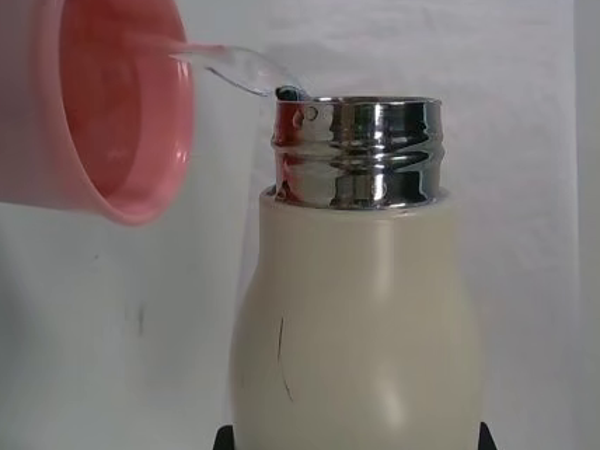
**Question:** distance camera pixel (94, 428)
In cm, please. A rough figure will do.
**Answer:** Roughly 27cm.

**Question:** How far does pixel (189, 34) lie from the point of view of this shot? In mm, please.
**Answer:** It's about 373mm away.

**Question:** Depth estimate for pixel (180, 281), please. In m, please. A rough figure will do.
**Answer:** The depth is 0.36m.

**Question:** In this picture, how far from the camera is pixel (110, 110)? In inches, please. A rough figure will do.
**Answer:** Its depth is about 7in.

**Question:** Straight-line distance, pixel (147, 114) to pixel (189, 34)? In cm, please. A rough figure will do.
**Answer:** Estimated: 23cm.

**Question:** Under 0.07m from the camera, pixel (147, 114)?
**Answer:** No

